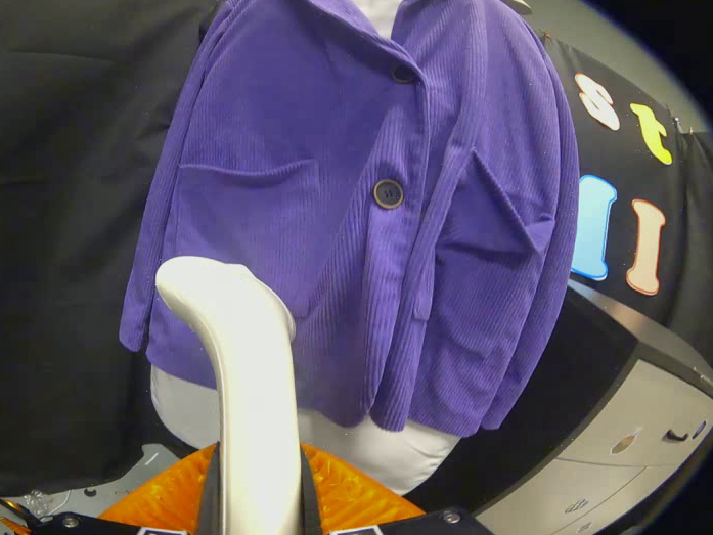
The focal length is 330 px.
- depth separation the garment steamer at (x=249, y=413) to the jacket at (x=361, y=198): 133 mm.
- depth separation the point at (x=270, y=139) to the point at (x=112, y=220): 367 mm.
- depth separation the point at (x=409, y=417) to the point at (x=12, y=312): 165 mm.
- closer to viewer the point at (x=168, y=150) vs the point at (x=3, y=249): The point at (x=168, y=150).
- camera depth of the point at (x=217, y=181): 265 mm.
